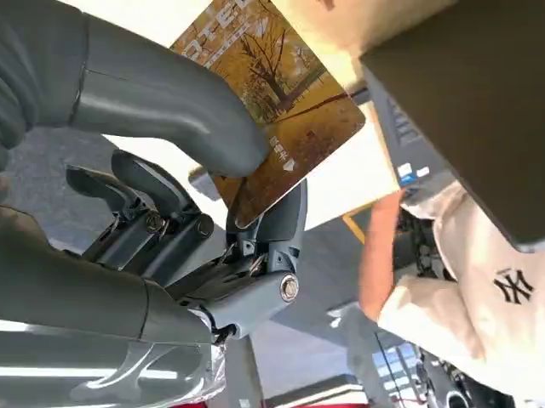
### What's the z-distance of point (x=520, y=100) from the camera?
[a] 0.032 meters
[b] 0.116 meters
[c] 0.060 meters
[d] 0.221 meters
[d] 0.221 meters

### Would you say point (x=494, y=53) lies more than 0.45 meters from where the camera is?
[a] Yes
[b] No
[b] No

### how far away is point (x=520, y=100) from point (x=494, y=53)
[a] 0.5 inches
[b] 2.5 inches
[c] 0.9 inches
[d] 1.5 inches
[b] 2.5 inches

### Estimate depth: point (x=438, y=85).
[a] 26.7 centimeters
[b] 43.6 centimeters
[a] 26.7 centimeters

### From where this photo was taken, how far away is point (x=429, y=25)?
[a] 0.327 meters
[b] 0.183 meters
[a] 0.327 meters

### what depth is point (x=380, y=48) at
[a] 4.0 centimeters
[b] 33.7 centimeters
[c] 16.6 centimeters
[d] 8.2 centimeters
[b] 33.7 centimeters

